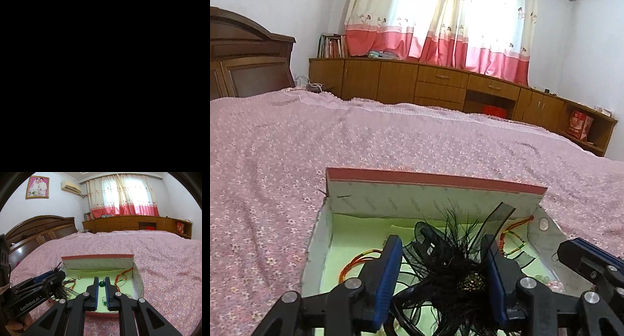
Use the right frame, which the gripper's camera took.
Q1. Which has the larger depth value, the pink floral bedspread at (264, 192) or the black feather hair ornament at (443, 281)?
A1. The pink floral bedspread

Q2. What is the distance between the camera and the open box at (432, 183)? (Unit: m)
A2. Roughly 0.24 m

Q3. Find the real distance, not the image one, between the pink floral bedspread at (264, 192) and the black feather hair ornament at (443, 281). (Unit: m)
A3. Roughly 0.33 m

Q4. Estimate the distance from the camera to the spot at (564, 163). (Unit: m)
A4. Roughly 0.51 m

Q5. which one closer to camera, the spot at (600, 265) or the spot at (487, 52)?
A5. The spot at (600, 265)

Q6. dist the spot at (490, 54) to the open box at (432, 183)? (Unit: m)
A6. Roughly 2.52 m

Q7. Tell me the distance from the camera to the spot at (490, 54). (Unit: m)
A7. Roughly 2.20 m

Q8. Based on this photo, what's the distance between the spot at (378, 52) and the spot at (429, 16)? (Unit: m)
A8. Roughly 0.70 m

